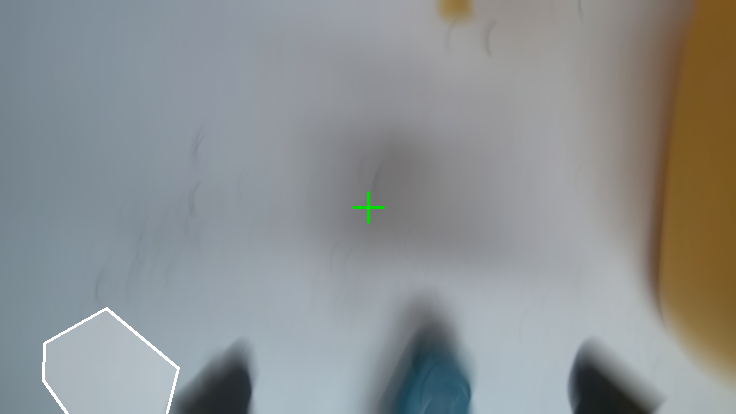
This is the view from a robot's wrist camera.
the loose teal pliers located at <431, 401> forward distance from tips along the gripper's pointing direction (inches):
1.0
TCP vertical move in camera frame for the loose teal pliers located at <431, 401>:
down
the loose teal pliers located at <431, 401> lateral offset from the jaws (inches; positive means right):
+0.4
